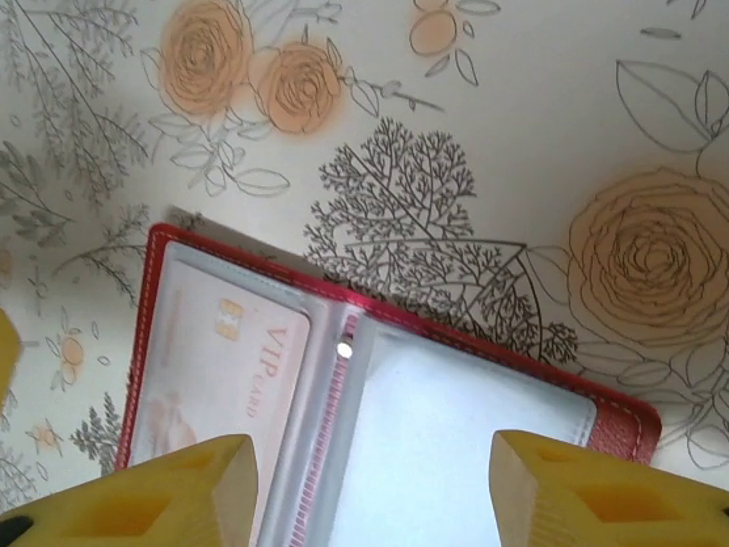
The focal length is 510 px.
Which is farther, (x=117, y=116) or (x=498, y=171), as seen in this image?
(x=117, y=116)

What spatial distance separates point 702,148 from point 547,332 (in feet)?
0.171

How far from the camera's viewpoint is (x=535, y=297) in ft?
0.409

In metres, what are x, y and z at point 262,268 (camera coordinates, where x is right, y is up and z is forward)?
(-0.032, 0.002, 0.161)

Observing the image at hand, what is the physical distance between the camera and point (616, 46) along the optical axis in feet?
0.368

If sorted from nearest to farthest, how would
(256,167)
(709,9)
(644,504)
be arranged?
(644,504) < (709,9) < (256,167)

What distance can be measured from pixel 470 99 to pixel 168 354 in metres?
0.134

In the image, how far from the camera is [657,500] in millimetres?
68

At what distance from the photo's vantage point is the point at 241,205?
0.163 m

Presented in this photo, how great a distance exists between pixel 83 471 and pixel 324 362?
13.1 centimetres

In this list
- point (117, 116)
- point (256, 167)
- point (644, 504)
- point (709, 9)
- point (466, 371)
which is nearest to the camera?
point (644, 504)

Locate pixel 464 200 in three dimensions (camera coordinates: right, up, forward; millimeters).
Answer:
(26, 19, 131)

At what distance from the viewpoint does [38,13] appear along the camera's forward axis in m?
0.203

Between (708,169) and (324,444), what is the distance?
0.403 feet

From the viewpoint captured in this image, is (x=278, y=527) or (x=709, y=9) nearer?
(x=709, y=9)

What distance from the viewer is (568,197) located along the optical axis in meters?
0.119

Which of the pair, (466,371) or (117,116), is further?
(117,116)

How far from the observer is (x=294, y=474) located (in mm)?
161

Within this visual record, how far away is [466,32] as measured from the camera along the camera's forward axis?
0.416 ft

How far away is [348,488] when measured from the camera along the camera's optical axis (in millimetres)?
153

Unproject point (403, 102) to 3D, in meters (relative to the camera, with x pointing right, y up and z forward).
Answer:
(0.010, 0.046, 0.136)

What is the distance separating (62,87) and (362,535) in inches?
7.81

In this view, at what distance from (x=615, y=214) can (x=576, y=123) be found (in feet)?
0.075
